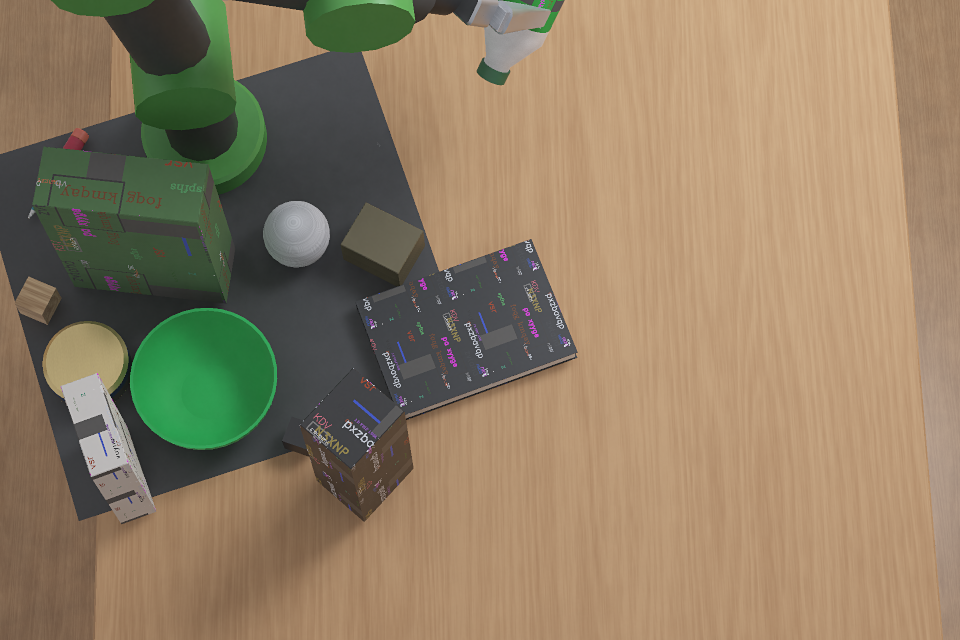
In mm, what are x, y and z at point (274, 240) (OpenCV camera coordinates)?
(-204, -79, 2395)

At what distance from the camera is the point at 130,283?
2.409 m

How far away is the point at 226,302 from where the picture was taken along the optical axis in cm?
243.2

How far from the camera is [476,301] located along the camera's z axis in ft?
7.907

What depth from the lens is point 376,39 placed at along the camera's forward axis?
2.139m

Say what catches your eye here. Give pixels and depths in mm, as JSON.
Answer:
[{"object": "cube", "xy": [38, 300], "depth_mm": 2404}, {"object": "ball", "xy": [296, 234], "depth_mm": 2387}]

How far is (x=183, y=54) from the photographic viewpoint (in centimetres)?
222.2

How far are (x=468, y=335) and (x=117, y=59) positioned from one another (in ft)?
1.584

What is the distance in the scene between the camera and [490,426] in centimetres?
238.7

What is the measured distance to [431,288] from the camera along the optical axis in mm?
2415

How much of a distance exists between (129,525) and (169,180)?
0.358 meters

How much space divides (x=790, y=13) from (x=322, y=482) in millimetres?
700

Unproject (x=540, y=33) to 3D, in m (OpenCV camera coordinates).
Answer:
(0.057, -0.270, 2.275)

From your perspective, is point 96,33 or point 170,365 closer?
point 170,365

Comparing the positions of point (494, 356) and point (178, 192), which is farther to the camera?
point (494, 356)

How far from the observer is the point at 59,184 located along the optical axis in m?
2.234

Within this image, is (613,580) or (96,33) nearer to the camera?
(613,580)

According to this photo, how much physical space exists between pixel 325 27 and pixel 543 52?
46.1cm
